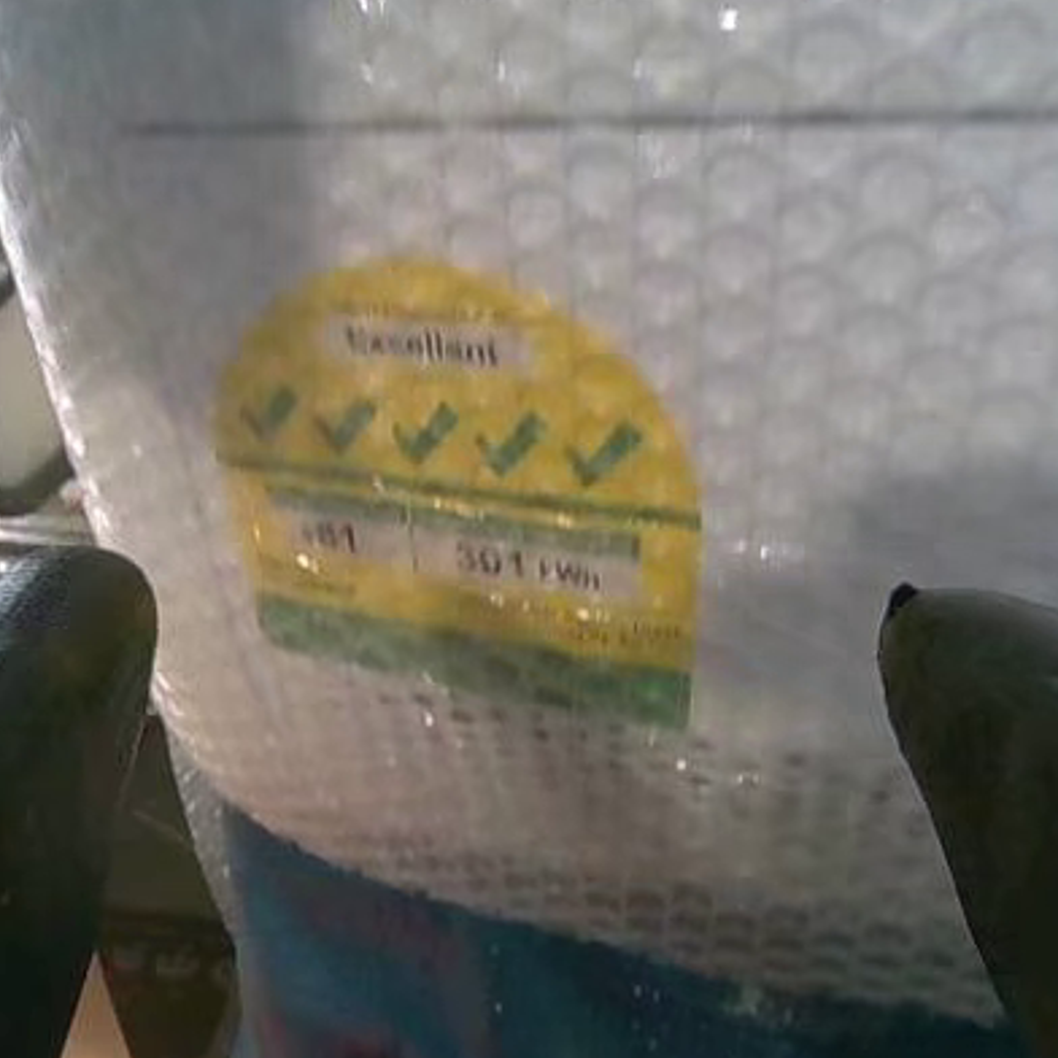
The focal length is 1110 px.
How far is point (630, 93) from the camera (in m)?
0.128
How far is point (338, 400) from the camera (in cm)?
16.5
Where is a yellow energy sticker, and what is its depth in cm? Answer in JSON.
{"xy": [460, 484], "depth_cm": 16.5}
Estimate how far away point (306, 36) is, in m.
0.137
